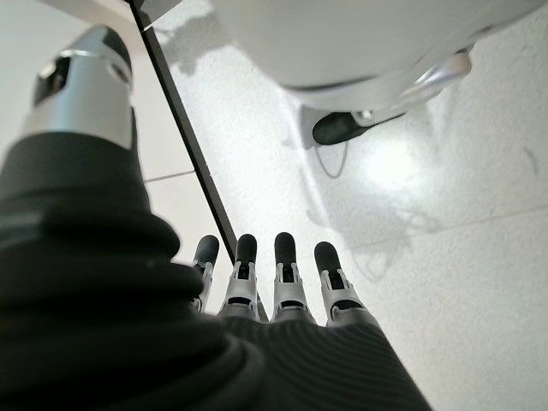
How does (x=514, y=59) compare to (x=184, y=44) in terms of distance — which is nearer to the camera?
(x=514, y=59)

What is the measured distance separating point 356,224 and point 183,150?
1.355 feet

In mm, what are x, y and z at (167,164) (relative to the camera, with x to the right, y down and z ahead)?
(-175, -51, 541)

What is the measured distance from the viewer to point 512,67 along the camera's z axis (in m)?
0.455

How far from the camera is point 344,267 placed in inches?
24.04

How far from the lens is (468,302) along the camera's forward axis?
0.545 m

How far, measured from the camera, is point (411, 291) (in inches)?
22.67

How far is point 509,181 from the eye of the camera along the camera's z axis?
48.6 centimetres

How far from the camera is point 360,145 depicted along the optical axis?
0.550 meters

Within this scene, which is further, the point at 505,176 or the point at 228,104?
the point at 228,104

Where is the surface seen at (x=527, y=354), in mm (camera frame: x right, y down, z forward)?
(527, 316, 528)

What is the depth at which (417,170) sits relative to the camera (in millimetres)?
528

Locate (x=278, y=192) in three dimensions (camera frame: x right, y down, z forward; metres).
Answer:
(0.056, 0.004, 0.625)

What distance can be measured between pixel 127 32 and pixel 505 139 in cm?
73.2

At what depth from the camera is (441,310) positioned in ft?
1.849

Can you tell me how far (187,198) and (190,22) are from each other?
399 millimetres

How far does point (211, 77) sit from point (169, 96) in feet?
0.354

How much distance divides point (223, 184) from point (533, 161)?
589 mm

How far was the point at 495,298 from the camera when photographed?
529 mm

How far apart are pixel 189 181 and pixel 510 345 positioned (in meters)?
0.721

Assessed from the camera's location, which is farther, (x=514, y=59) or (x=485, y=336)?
(x=485, y=336)
